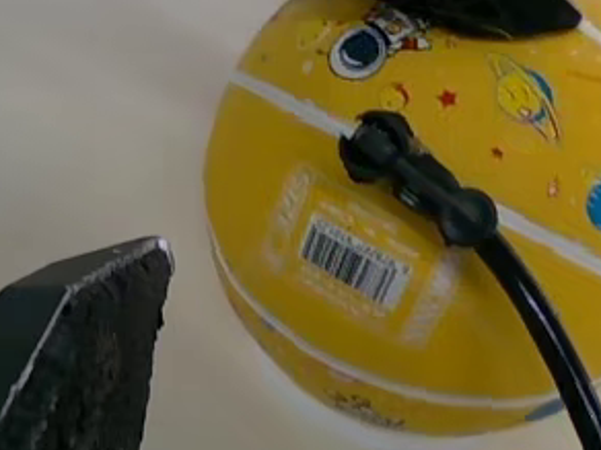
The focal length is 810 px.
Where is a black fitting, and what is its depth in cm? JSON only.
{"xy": [381, 155], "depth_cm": 19.7}
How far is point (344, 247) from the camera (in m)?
0.226
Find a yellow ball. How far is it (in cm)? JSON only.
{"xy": [381, 319], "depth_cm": 22.9}
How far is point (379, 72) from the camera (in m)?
0.225
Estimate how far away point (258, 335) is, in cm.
26.7
